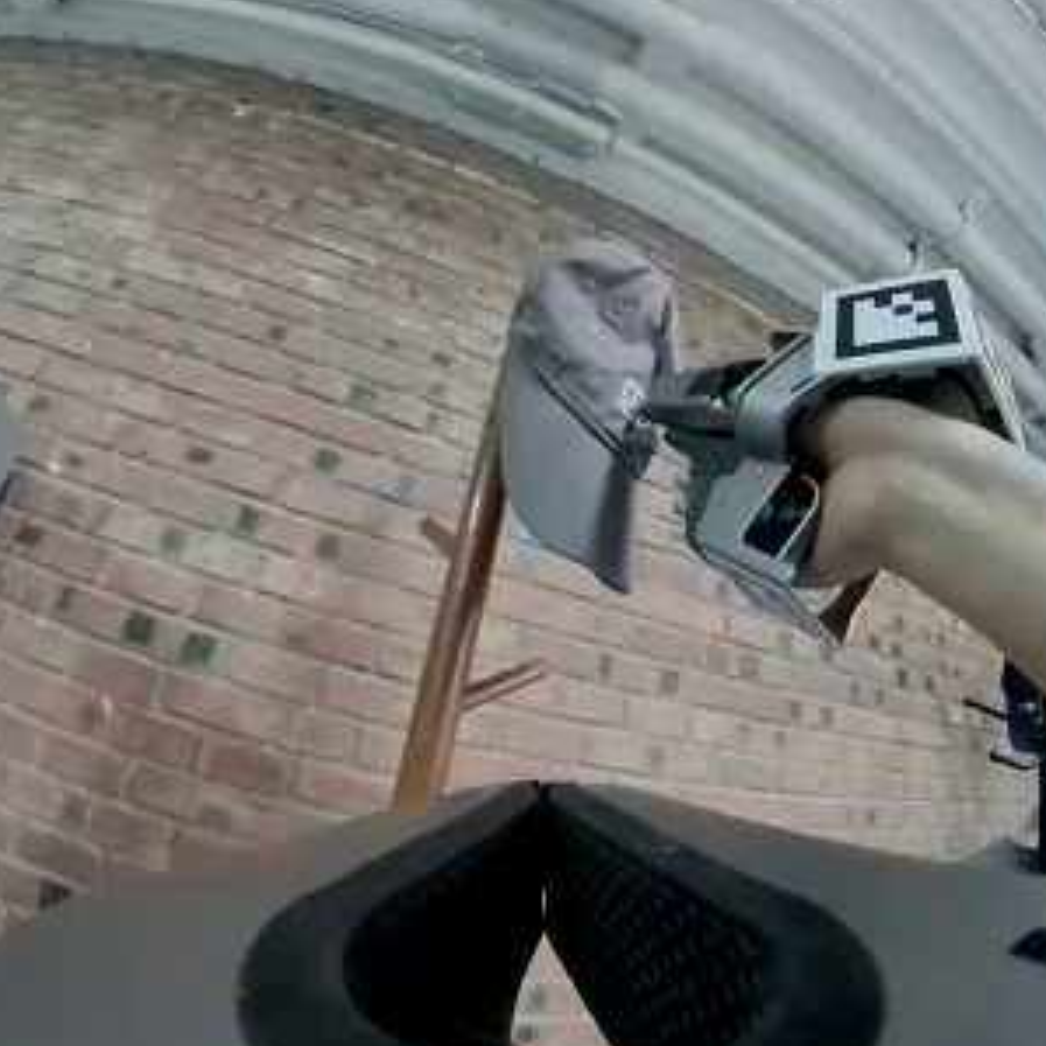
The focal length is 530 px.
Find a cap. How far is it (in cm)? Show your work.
Pixel: (596, 320)
Edges: (501, 393), (638, 420)
Apparent size = √((638 - 501)² + (420 - 393)²) = 140 px
Real size ≈ 8.4 cm
Distance from the camera = focal length × real size / apparent size = 530 × 8.4 / 140 = 31.8 cm
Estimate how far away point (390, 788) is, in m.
0.611
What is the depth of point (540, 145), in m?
1.133
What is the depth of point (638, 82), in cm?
90.6
